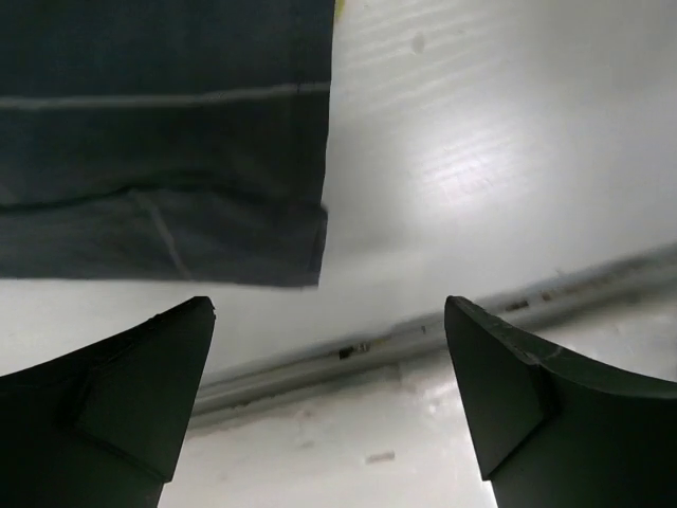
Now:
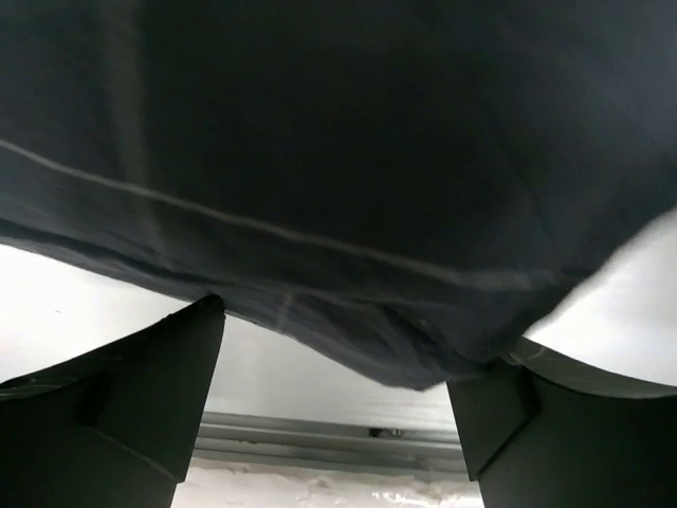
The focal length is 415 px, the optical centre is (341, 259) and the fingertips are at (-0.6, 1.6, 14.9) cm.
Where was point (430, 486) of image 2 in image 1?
[401, 381]
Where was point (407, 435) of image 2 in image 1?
[373, 347]
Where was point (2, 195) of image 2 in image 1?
out of view
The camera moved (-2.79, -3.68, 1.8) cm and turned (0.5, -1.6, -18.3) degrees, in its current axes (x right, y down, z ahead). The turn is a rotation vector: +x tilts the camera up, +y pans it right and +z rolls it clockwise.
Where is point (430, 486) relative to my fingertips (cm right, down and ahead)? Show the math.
Match in image 1: (401, 381)
Lens distortion: small
Corrected for the turn = (401, 381) rotated by (-0.5, 1.6, 18.3) degrees = (371, 400)
Parallax in y = 400 − 486 = -86 px
Pixels from centre = 400 − 259 = 141 px
Depth = (focal length × move down − pixels from centre × move ahead) ÷ parallax = (415 × (-3.68) − 141 × 1.8) ÷ (-86) = (-1527.2 − 253.8) ÷ (-86) = -1781 ÷ (-86) = 20.7 cm
Right of the camera = (x − centre x) × depth ÷ focal length = (430 − 341) × 20.7 ÷ 415 = 4.4 cm
Down from the camera = (y − centre y) × depth ÷ focal length = (486 − 259) × 20.7 ÷ 415 = 11.3 cm
From the fingertips = (right, down, depth) − fingertips = (4.4, 11.3, 20.7) − (-0.6, 1.6, 14.9) = (5.0, 9.7, 5.8) cm
Is that point where the fingertips would close? no
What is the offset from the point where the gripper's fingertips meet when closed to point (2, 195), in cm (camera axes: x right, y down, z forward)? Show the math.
Match in image 1: out of view, so can't triangulate
Estimated depth ≈ 13.8 cm
Right of the camera = (x − centre x) × depth ÷ focal length = (2 − 341) × 13.8 ÷ 415 = -11.3 cm
Down from the camera = (y − centre y) × depth ÷ focal length = (195 − 259) × 13.8 ÷ 415 = -2.1 cm
From the fingertips = (right, down, depth) − fingertips = (-11.3, -2.1, 13.8) − (-0.6, 1.6, 14.9) = (-10.7, -3.7, -1.1) cm
Is that point where the fingertips would close? no
